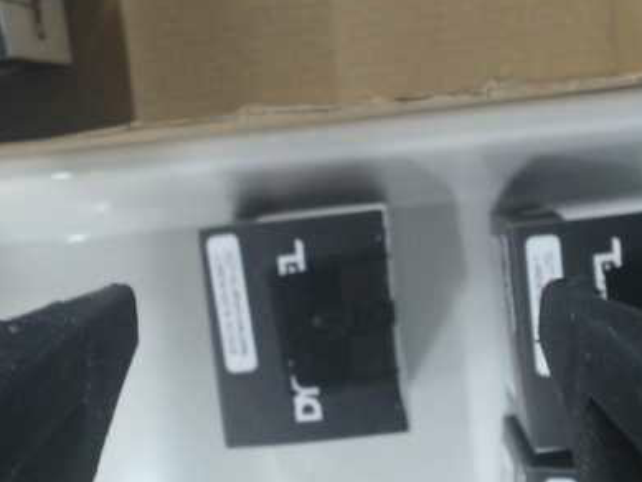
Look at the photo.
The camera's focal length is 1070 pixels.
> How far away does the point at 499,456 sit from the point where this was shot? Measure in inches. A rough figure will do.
13 inches.
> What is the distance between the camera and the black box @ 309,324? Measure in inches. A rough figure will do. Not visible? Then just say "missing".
About 10 inches from the camera.
